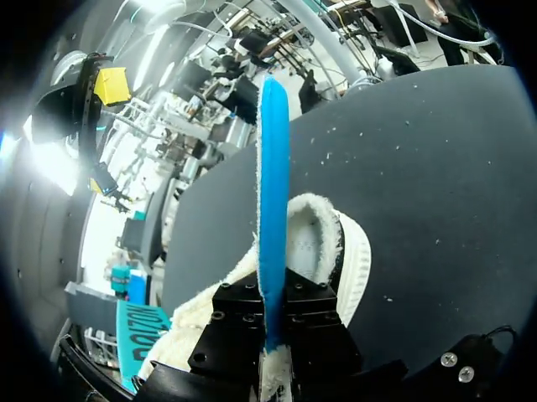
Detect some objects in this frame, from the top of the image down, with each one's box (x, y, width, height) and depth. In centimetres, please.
1. black office chair: [169, 61, 42, 40], 154.3 cm
2. black office chair: [208, 76, 50, 49], 178.8 cm
3. white fleece-lined shoe: [138, 193, 233, 186], 9.7 cm

